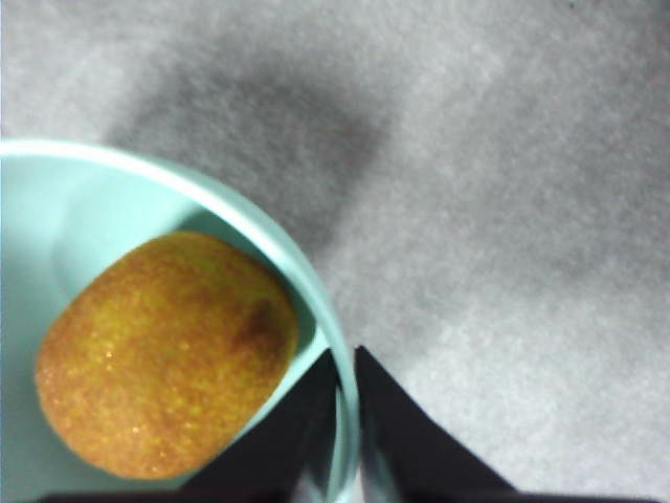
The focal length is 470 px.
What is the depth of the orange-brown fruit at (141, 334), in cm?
10.8
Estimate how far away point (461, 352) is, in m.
0.150
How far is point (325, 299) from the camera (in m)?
0.099
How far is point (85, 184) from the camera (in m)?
0.126
